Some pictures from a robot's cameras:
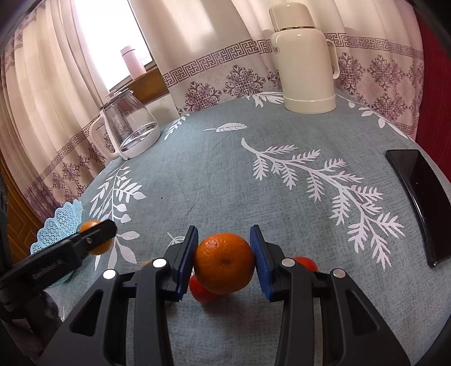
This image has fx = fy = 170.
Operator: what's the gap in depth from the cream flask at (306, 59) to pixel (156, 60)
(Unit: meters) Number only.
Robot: 0.192
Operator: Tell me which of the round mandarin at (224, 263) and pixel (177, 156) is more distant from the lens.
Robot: pixel (177, 156)
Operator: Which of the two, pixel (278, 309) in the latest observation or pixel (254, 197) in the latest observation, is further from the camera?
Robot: pixel (254, 197) in the latest observation
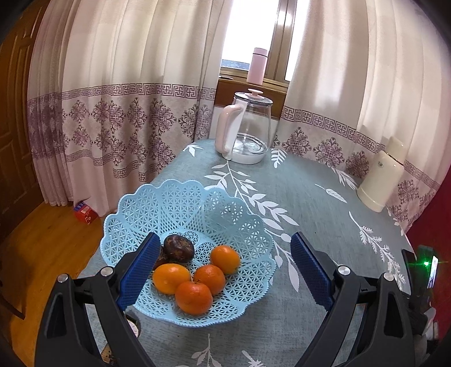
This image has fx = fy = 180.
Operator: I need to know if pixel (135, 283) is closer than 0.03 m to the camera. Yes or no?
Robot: no
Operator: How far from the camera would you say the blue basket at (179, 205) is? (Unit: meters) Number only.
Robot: 0.282
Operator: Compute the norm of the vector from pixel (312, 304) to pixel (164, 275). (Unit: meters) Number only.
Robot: 0.211
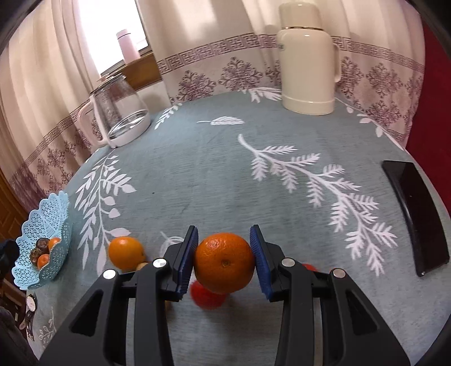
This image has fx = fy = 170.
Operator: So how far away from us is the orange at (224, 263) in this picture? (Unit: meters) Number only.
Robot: 0.088
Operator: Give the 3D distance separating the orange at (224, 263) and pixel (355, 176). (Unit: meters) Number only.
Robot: 0.192
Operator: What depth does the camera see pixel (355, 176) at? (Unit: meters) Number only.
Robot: 0.172
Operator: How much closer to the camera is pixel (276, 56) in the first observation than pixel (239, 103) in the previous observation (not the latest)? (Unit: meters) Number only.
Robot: 0.166
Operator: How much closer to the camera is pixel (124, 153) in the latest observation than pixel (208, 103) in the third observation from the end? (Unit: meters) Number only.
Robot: 0.208
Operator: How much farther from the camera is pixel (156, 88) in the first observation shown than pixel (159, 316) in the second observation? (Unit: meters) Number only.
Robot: 0.435
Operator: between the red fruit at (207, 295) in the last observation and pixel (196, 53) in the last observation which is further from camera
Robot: pixel (196, 53) in the last observation
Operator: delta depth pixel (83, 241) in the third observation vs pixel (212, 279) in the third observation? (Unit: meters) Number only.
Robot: 0.112
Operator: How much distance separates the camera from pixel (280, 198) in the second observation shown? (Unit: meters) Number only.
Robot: 0.397
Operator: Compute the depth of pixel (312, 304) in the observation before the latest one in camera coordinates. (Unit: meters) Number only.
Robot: 0.192
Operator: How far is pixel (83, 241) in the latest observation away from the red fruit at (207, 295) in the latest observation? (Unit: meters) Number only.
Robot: 0.228
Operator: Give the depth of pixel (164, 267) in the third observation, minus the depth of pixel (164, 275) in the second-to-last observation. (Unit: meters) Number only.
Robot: -0.097
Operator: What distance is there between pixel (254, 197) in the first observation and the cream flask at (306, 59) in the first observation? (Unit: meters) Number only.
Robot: 0.281
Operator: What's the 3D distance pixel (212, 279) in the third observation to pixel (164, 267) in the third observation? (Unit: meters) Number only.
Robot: 0.030
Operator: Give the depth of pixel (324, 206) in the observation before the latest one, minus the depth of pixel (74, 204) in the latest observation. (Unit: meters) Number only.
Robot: 0.124
